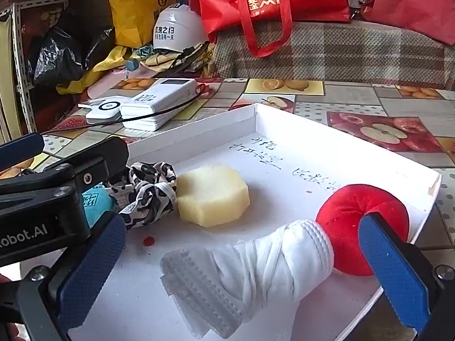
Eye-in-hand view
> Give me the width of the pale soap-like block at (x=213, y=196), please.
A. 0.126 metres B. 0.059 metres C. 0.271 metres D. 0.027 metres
B
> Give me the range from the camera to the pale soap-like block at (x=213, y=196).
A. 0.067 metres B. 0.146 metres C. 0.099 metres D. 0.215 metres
D
